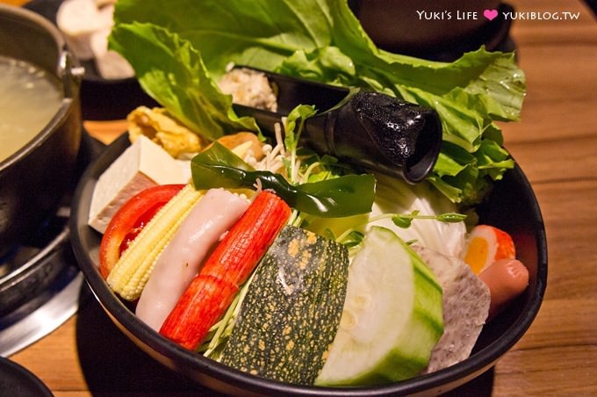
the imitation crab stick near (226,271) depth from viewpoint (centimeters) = 37.1
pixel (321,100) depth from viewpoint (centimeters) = 46.2
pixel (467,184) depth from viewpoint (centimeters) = 43.4
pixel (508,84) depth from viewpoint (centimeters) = 43.7
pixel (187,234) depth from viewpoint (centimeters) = 38.6
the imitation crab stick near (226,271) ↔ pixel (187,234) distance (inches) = 1.1
